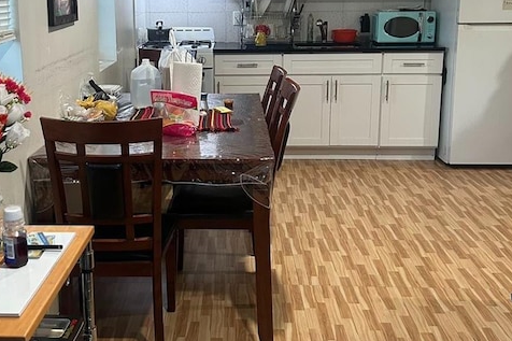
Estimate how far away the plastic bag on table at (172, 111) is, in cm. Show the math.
Endpoints: (152, 106), (199, 106)
Physical span ≈ 20.0 cm
Apparent span = 199 − 152 = 47 px
Focal length ≈ 630 px
Depth = focal length × physical span / apparent span = 630 × 20.0 / 47 = 268.1 cm
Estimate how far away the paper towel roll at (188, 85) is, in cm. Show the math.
Endpoints: (198, 63), (198, 107)
Physical span ≈ 19.2 cm
Apparent span = 107 − 63 = 44 px
Depth = focal length × physical span / apparent span = 630 × 19.2 / 44 = 274.9 cm
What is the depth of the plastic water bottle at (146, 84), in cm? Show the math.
Endpoints: (145, 59), (145, 107)
Physical span ≈ 23.9 cm
Apparent span = 107 − 59 = 48 px
Depth = focal length × physical span / apparent span = 630 × 23.9 / 48 = 313.7 cm
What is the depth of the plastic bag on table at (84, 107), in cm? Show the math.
Endpoints: (60, 113), (102, 109)
Physical span ≈ 18.2 cm
Apparent span = √((102 − 60)² + (113 − 109)²) = 42 px
Depth = focal length × physical span / apparent span = 630 × 18.2 / 42 = 273.0 cm
